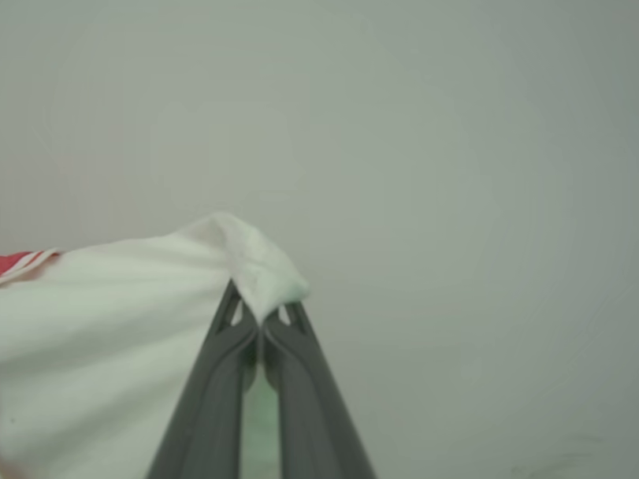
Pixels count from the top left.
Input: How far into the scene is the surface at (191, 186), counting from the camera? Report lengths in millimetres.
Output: The camera is 277 millimetres from the surface at (191, 186).
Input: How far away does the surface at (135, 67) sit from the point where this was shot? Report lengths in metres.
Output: Roughly 0.245 metres from the viewpoint.
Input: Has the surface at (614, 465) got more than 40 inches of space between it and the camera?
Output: no
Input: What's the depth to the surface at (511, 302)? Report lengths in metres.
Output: Maybe 0.360 metres.
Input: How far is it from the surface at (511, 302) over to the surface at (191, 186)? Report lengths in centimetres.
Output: Estimated: 28.9 centimetres.
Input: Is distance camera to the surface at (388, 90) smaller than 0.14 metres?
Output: no
